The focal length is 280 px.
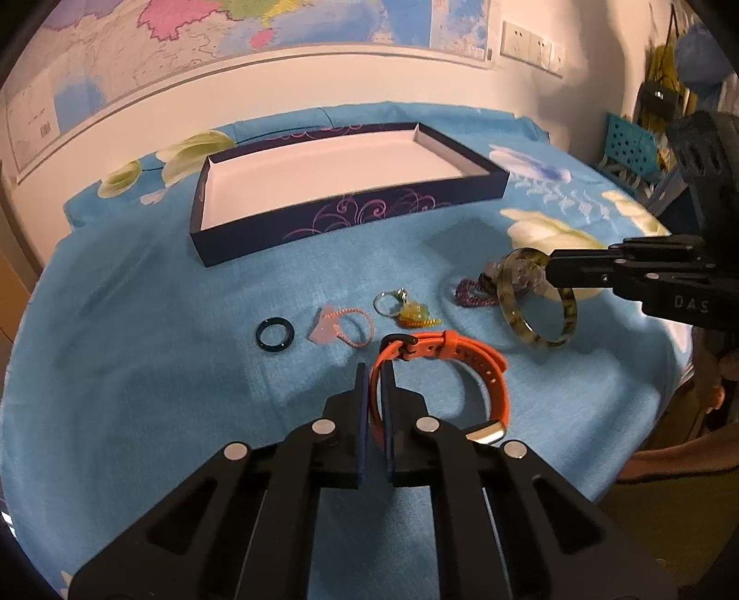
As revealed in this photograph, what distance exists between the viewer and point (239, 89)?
298 millimetres

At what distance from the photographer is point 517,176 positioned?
32.2 cm

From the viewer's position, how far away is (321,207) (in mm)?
198

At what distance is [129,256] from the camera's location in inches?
7.64

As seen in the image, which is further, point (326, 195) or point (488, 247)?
point (326, 195)

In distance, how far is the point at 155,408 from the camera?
114 mm

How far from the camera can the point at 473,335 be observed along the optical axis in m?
0.16

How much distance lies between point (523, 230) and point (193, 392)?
28.3cm

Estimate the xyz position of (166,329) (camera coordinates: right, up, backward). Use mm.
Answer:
(-133, -21, -149)

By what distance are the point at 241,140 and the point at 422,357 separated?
1.282 feet

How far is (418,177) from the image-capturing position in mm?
288

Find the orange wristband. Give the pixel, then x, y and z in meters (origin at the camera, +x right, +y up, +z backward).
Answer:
[480, 364], at (0.056, -0.034, -0.135)

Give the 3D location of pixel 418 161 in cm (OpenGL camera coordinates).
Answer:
(5.8, 16.9, -32.0)

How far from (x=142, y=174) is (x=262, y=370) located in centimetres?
39.1

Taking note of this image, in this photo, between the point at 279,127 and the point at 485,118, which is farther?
the point at 485,118

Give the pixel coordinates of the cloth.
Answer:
(138, 369)

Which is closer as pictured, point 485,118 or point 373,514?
point 373,514

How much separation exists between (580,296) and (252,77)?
0.48 metres

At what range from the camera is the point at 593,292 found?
7.26 inches
